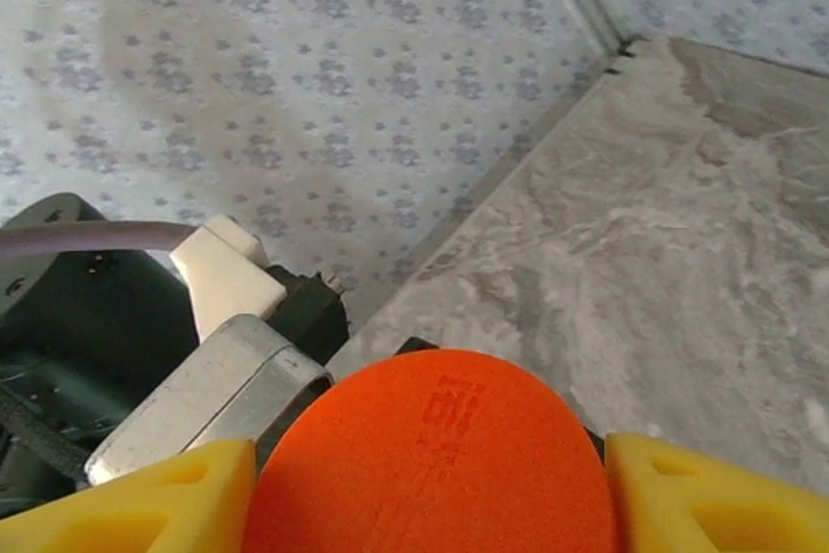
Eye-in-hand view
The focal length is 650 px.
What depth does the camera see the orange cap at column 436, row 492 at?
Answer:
7.9cm.
